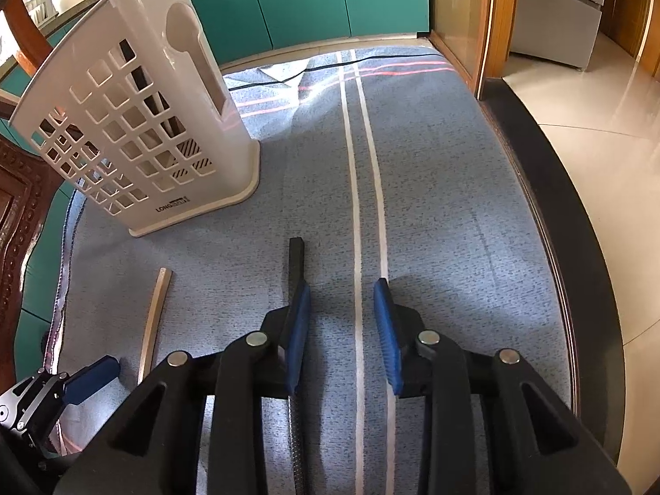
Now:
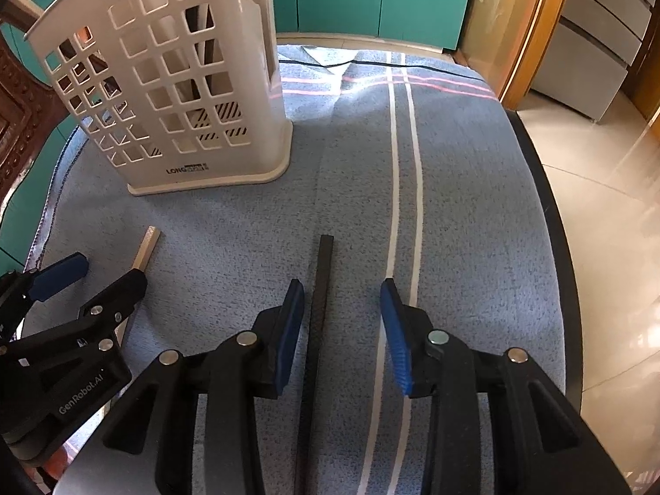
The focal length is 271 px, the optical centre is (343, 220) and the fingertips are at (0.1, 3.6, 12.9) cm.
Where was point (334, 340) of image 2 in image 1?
[312, 333]
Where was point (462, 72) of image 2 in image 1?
[415, 52]
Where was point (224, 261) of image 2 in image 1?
[213, 278]
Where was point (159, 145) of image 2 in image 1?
[144, 189]
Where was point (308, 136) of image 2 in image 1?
[273, 151]
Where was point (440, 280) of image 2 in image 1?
[408, 260]
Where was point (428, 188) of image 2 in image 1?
[385, 173]
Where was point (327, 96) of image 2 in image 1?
[287, 109]
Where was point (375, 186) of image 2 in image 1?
[334, 182]
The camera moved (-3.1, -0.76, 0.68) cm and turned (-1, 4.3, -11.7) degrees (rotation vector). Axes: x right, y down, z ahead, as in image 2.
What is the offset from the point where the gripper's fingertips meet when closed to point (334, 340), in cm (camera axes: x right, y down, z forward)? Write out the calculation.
Same point in image 1: (312, 333)
Lens distortion: small
With the camera's turn undone = (312, 333) rotated by (1, -4.3, 11.7) degrees = (270, 318)
Shift in x = 270 - 334 = -64 px
Pixels from centre = 270 - 343 = -73 px
Depth = (focal length * move right - pixels from centre * move ahead) / shift = (271 * (-3.1) - (-73) * 0.68) / (-64) = (-840.1 - (-49.64)) / (-64) = -790.46 / (-64) = 12.4 cm
Right of the camera ≈ -0.5 cm
Down from the camera ≈ 5.8 cm
Offset = (right, down, depth) - fingertips = (-0.5, 5.8, 12.4) - (0.1, 3.6, 12.9) = (-0.6, 2.2, -0.5) cm
Would the fingertips close on that exact spot? no
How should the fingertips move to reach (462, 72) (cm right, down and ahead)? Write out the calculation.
Same point in image 1: (415, 52)
Lens distortion: too large to triangulate
Estimated depth ≈ 21.8 cm
Right of the camera ≈ 11.7 cm
Down from the camera ≈ -14.6 cm
Offset = (right, down, depth) - fingertips = (11.7, -14.6, 21.8) - (0.1, 3.6, 12.9) = (11.6, -18.2, 8.9) cm
Would the fingertips close on that exact spot? no
